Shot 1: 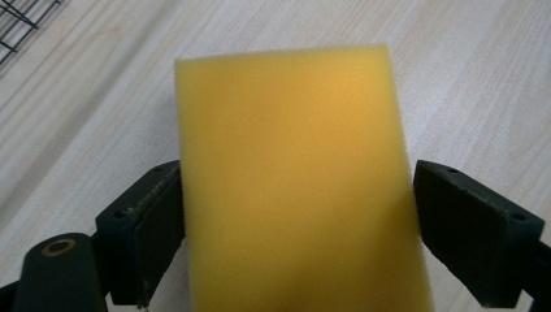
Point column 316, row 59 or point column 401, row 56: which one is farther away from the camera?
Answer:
point column 401, row 56
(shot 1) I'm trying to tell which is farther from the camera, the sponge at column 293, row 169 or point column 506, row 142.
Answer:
point column 506, row 142
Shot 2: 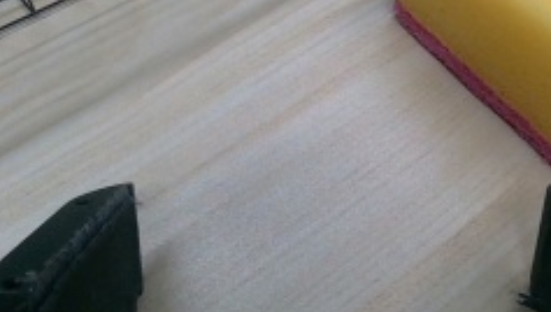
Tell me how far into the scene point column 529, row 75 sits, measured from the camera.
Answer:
approx. 11.0 cm
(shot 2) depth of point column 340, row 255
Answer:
approx. 10.7 cm
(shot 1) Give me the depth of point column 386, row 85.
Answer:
approx. 9.7 cm
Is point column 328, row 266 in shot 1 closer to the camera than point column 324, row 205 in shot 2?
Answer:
yep
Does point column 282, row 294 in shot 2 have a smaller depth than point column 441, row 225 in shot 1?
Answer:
nope
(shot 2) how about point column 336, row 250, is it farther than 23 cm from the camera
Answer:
nope
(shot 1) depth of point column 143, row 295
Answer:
approx. 6.4 cm
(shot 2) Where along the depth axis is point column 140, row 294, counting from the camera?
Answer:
approx. 10.2 cm
